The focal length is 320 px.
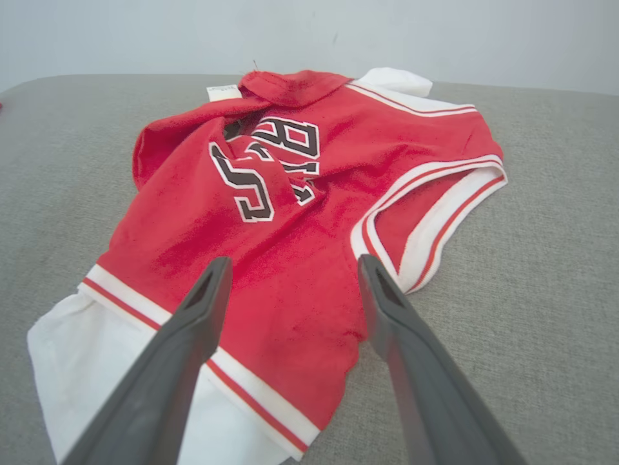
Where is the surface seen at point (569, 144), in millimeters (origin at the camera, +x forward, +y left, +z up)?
(275, -225, 76)

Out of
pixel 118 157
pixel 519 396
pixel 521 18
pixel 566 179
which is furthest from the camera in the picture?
pixel 521 18

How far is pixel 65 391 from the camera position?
0.548ft

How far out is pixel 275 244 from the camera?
0.682ft

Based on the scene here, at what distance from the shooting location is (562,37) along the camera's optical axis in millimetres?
454

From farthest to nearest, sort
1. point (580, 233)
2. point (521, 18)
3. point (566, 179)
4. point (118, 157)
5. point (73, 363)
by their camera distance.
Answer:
point (521, 18) > point (118, 157) > point (566, 179) > point (580, 233) > point (73, 363)

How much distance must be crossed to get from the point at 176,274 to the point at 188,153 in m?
0.08

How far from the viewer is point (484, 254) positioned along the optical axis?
200 mm

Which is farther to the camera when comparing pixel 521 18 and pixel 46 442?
pixel 521 18

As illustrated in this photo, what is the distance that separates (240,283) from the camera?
19.2 cm

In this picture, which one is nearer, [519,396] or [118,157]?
[519,396]

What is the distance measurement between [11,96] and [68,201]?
0.38 m

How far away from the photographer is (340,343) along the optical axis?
16.5cm

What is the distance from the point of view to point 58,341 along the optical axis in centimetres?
18.3

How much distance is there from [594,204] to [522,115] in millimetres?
133

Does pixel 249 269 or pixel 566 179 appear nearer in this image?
pixel 249 269

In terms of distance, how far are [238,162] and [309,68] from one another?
457 mm

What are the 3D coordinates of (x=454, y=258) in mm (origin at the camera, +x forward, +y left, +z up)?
(200, -92, -16)

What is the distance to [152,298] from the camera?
18.5 centimetres

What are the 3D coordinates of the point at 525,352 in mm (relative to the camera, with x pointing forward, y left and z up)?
(159, -113, -63)

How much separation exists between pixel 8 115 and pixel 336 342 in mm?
553

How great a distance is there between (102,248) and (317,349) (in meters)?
0.19

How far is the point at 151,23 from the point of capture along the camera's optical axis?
621mm
